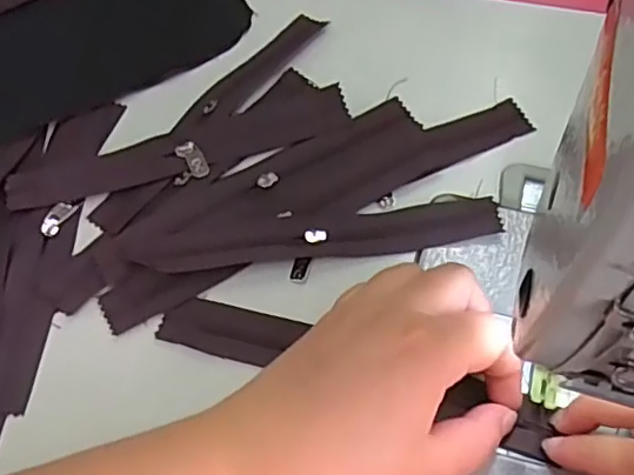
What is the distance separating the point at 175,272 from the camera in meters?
0.32

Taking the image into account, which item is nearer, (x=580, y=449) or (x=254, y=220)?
(x=580, y=449)

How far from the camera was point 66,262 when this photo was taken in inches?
13.41

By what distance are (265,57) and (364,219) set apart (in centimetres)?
13.2

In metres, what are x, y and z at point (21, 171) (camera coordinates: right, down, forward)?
(-0.162, -0.036, 0.371)

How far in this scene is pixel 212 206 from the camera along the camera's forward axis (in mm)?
352

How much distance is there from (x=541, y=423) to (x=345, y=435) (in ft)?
0.33

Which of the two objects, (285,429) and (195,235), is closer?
(285,429)

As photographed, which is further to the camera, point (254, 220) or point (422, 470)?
point (254, 220)

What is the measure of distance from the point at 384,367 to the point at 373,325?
0.065 ft

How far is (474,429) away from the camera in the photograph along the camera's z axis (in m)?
0.27

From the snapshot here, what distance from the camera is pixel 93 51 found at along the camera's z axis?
45.8 centimetres

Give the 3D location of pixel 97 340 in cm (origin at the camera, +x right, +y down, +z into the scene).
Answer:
(-10.4, 4.9, 31.8)

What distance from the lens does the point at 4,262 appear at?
0.34 meters

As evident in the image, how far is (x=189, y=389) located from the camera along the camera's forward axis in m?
0.31

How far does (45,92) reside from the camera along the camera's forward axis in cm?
43.2

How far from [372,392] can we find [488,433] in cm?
6.3

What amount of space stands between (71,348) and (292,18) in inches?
9.57

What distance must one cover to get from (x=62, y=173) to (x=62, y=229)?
0.125 ft

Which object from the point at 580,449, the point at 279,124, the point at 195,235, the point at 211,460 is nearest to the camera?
the point at 211,460

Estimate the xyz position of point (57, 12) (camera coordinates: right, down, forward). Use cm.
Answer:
(-17.4, -15.1, 45.3)

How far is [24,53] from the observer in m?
0.43

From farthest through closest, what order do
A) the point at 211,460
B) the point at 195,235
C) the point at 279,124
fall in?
the point at 279,124 → the point at 195,235 → the point at 211,460
